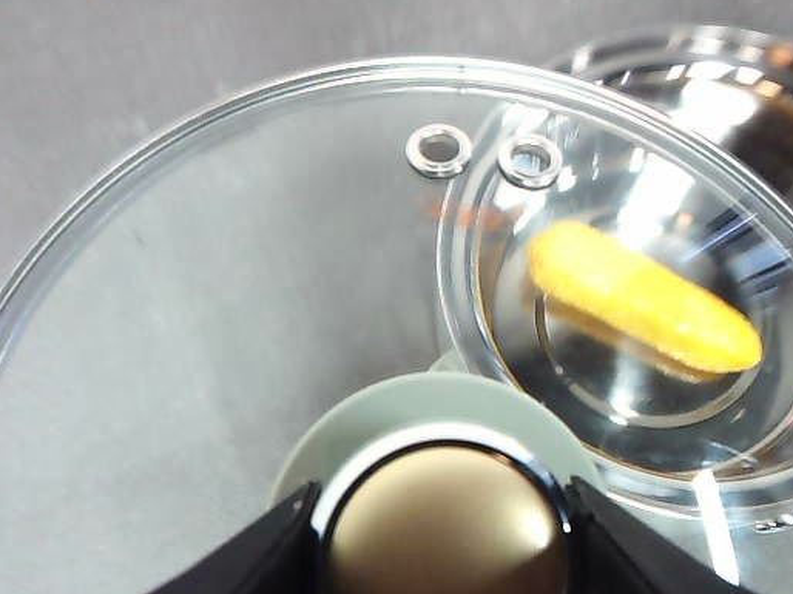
Hey, how wide's the yellow corn located at (x=580, y=267)? Answer in a sentence. The breadth of the yellow corn located at (x=580, y=267) is about 4.0 cm.
Before I go further, how long is the yellow corn located at (x=580, y=267)? Answer in a sentence. End to end, the yellow corn located at (x=580, y=267) spans about 13.3 cm.
How far away does the yellow corn located at (x=580, y=267) sit from the point where this was shot? Answer in a sentence. Along the camera's viewing axis, the yellow corn located at (x=580, y=267) is 37.2 cm out.
